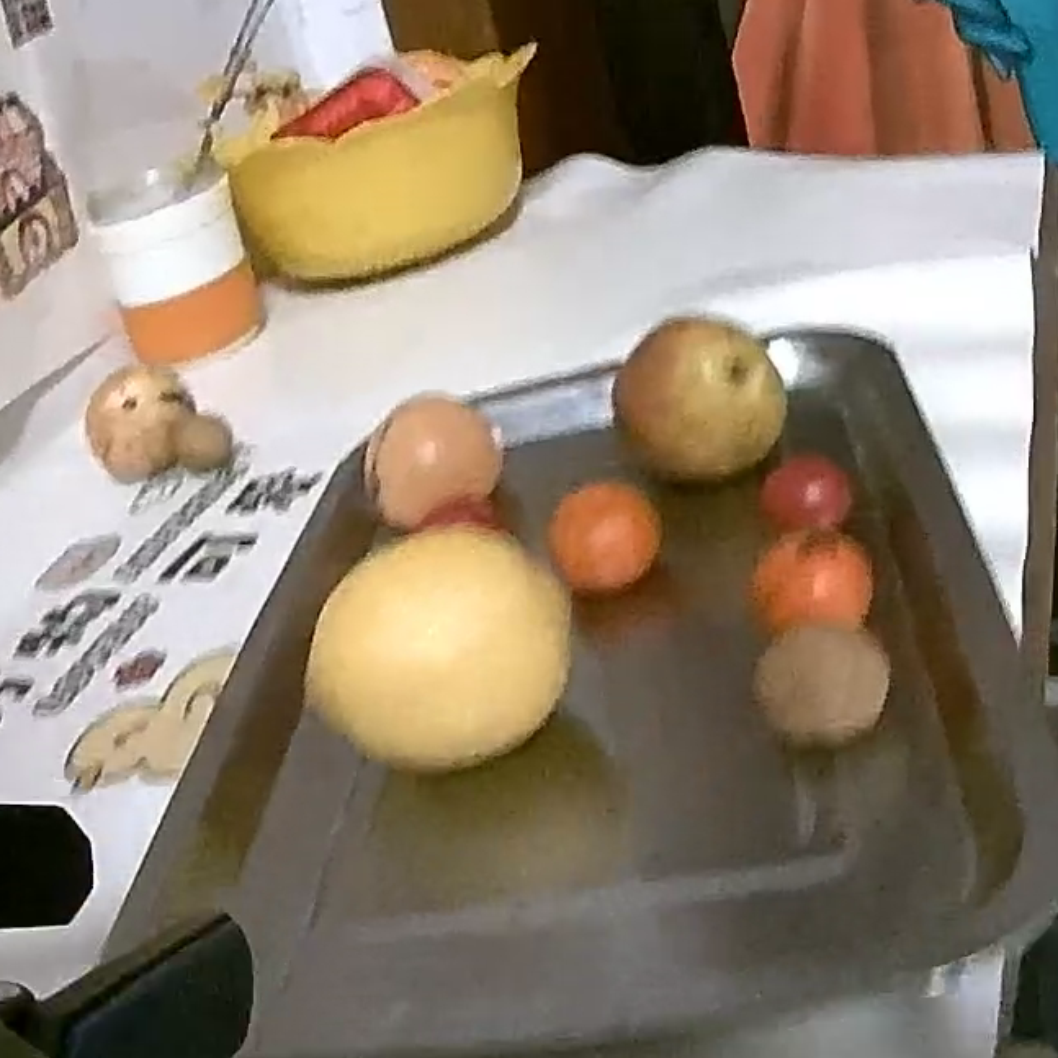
If you removed whichever of the small fruit located at [599, 529] or the brown kiwi-like fruit located at [816, 684] is further right in the image, which would remain?
the small fruit
If every pixel's x is replaced by image width minus x, does the small fruit located at [599, 529] then sit to the right or left of the brown kiwi-like fruit located at [816, 684]?
right
